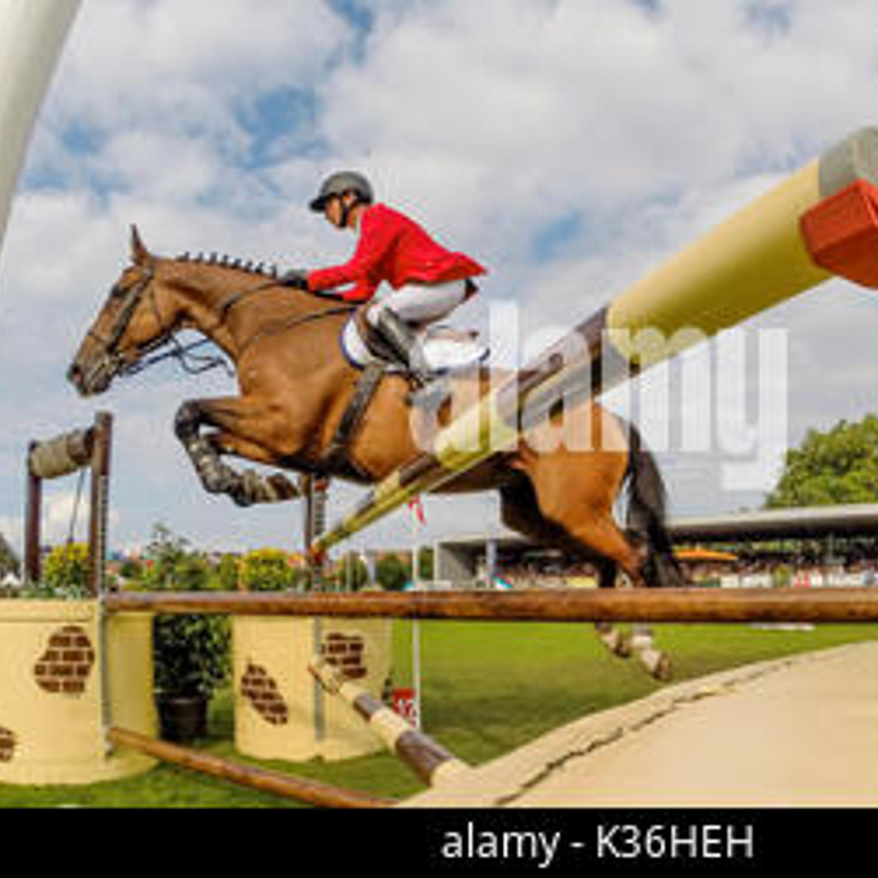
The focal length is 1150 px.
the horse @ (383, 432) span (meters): 2.68
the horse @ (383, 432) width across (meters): 0.48
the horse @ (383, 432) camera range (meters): 4.51
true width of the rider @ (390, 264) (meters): 0.41
